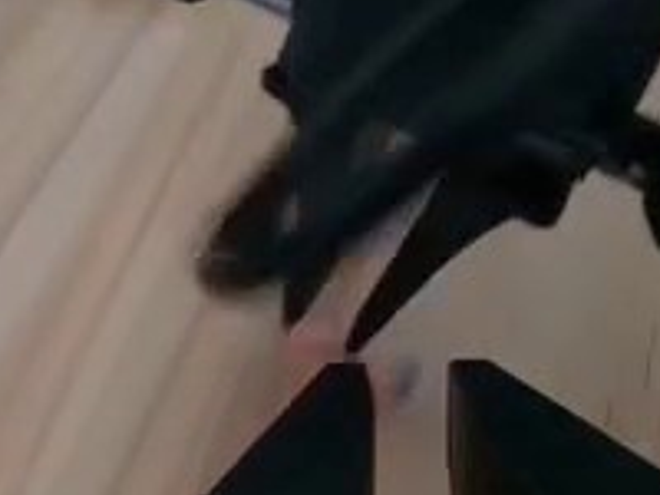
In the depth comparison of the surface at x=127, y=202 and the surface at x=569, y=364, the closer one is the surface at x=569, y=364.
Between the surface at x=127, y=315 and the surface at x=453, y=41, the more distant from the lens is the surface at x=127, y=315.
The segment joining the surface at x=658, y=457 and the surface at x=100, y=447 has a length of 17 cm.
The Euclidean distance from the surface at x=127, y=315 to the surface at x=569, y=364 measures 16 cm.
